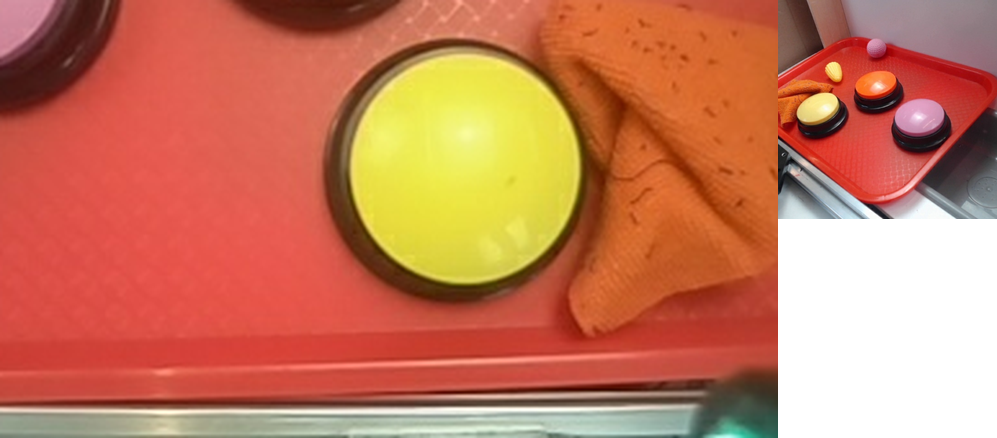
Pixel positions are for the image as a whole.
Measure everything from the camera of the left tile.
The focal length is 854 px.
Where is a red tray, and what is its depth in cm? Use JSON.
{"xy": [186, 300], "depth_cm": 28.8}
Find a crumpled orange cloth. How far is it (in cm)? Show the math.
Pixel: (712, 151)
Edges: (699, 10), (728, 284)
Size in pixels = √((728 - 699)² + (284 - 10)²) = 276 px
Physical size ≈ 8.7 cm
Distance = focal length · physical size / size in pixels = 854 · 8.7 / 276 = 26.9 cm
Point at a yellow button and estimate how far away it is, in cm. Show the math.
Pixel: (465, 168)
Edges: (325, 171), (583, 171)
Size in pixels = 583 - 325 = 258 px
Physical size ≈ 8.1 cm
Distance = focal length · physical size / size in pixels = 854 · 8.1 / 258 = 26.8 cm
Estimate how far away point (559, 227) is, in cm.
26.5
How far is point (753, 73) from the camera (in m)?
0.263
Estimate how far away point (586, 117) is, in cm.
27.3
